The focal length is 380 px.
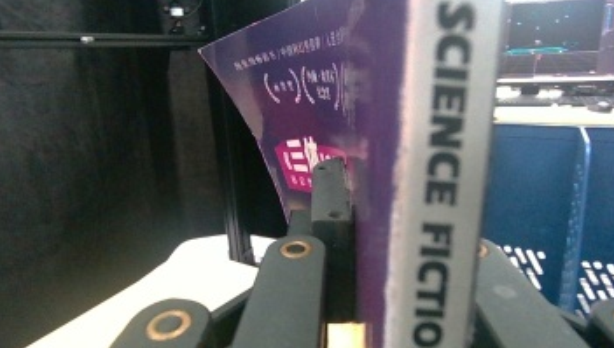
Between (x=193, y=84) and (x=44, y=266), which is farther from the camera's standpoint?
(x=193, y=84)

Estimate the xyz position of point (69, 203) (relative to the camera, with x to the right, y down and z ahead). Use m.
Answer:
(-0.750, 0.093, 1.242)

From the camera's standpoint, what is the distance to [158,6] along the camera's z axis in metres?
1.402

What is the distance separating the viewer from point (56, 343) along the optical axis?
535 mm

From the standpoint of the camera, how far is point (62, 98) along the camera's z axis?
117.6cm

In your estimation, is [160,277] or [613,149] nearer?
[613,149]

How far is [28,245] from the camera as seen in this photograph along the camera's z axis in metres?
1.167

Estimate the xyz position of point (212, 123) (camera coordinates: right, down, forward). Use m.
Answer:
(-0.397, -0.216, 1.633)

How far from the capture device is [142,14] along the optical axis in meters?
1.354

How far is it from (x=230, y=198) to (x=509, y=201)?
142.4cm

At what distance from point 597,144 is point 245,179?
57.82 inches

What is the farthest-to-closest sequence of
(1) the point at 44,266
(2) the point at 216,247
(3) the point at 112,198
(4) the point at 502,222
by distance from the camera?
(2) the point at 216,247 > (3) the point at 112,198 > (1) the point at 44,266 > (4) the point at 502,222

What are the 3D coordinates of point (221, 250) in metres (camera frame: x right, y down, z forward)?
(-0.399, 0.361, 1.819)

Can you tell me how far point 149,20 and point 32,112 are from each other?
1.678ft

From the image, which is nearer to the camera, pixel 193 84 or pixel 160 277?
pixel 160 277

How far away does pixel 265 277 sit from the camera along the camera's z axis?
0.219 ft

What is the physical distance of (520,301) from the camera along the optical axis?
5.9 centimetres

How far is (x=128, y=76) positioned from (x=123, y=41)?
0.138 metres

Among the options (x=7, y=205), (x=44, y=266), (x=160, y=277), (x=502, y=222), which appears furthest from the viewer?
(x=44, y=266)

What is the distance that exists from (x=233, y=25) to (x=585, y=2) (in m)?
1.387

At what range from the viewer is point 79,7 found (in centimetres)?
117.4

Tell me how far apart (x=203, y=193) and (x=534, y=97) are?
1.492 metres

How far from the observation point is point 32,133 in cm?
112.6
